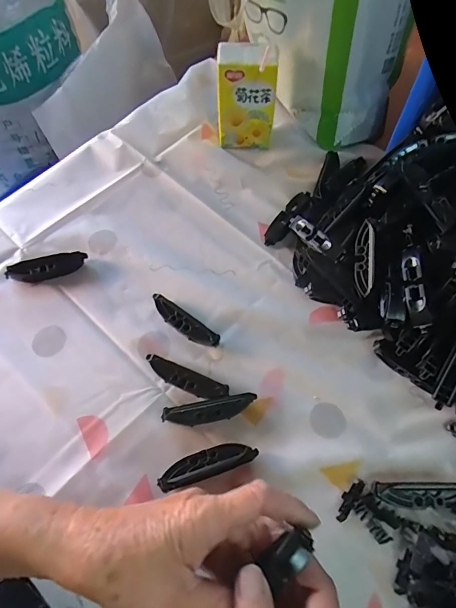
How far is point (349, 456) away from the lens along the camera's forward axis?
1.052ft

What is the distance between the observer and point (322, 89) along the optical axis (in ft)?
1.442

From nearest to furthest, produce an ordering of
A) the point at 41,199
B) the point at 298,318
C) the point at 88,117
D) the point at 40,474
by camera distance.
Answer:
the point at 40,474 < the point at 298,318 < the point at 41,199 < the point at 88,117

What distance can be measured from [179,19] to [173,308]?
75.3 cm

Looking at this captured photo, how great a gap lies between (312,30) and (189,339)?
0.342 metres

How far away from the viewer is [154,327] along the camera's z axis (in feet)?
1.240

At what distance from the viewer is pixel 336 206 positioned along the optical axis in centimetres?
39.6

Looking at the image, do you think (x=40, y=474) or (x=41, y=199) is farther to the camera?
(x=41, y=199)

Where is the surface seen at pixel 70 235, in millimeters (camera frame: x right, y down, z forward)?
(-174, -76, 421)

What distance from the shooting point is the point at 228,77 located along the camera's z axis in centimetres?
41.3

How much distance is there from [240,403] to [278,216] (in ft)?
0.684

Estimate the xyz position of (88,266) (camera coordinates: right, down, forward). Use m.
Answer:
(-0.150, -0.040, 0.410)

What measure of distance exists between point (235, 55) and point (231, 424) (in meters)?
0.379

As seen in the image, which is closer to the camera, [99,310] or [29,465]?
[29,465]

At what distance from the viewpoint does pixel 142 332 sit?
37.7 centimetres

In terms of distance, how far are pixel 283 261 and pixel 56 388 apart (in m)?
0.261

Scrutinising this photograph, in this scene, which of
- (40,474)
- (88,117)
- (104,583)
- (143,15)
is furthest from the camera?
(88,117)

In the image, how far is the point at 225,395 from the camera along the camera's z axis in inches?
13.29

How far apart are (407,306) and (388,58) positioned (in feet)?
0.920

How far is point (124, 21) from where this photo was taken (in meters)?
0.697

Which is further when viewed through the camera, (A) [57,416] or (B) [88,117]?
(B) [88,117]

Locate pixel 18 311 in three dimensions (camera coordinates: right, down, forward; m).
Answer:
(-0.212, 0.008, 0.385)

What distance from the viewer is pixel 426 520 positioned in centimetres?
30.2
